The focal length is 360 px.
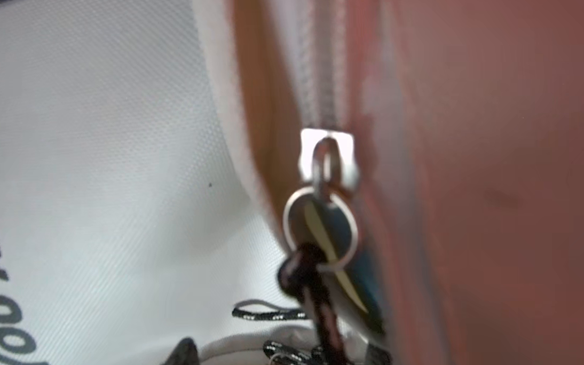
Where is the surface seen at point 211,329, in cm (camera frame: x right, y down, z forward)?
(-3.6, 6.0, 16.4)

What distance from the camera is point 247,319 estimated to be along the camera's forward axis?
16.4 cm

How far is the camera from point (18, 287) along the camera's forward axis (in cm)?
13.5

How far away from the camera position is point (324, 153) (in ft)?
0.244

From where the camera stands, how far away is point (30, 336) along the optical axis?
146 millimetres

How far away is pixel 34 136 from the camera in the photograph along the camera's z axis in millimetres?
105

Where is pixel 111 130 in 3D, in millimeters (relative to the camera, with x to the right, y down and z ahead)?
(-51, -14, 99)

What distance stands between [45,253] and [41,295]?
0.020m

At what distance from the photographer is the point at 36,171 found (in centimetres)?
11.1

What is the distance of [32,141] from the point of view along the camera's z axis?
0.106m

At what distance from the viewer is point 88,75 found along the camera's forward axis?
0.093 metres

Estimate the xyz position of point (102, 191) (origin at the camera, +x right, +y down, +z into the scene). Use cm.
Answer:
(-5.9, 0.2, 11.0)

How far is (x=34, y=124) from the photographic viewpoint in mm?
103
